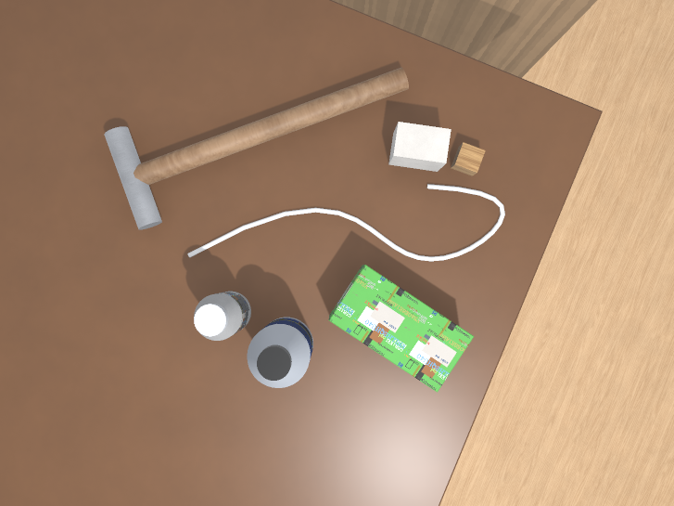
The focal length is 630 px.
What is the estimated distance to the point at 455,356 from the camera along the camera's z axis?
631 mm

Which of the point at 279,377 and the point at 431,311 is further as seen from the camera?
the point at 431,311

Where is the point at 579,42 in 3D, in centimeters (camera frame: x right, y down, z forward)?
(61.5, -53.2, 162.4)

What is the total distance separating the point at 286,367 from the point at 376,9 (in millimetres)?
1028

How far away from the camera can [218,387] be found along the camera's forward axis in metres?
0.703

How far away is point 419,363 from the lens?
24.83 inches

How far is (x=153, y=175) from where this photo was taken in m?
0.685

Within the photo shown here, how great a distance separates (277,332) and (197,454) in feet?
0.690

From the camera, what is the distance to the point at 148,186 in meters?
0.694

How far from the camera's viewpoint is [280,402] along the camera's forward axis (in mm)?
703

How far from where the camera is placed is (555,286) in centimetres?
160.8

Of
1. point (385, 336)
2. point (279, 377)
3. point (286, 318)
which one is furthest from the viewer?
point (286, 318)

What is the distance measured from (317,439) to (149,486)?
0.194 metres

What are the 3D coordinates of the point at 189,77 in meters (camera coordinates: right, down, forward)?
(-0.165, -0.196, 0.711)

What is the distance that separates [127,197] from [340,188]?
0.764ft

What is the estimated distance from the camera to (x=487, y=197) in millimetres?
704

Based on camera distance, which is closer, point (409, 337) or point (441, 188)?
point (409, 337)

